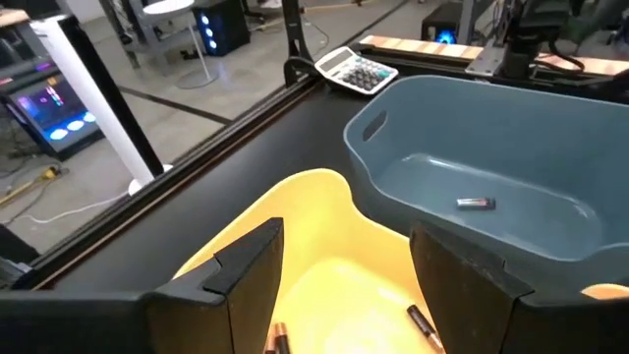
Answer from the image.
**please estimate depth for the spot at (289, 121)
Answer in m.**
Approx. 0.652 m.

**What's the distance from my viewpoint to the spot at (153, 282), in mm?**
Approx. 389 mm.

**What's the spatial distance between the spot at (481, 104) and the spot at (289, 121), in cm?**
Approx. 36.4 cm.

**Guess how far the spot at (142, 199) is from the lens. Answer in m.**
Approx. 0.499 m.

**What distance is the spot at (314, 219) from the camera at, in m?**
Approx. 0.331 m.

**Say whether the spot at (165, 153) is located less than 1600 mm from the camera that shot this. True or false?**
False.

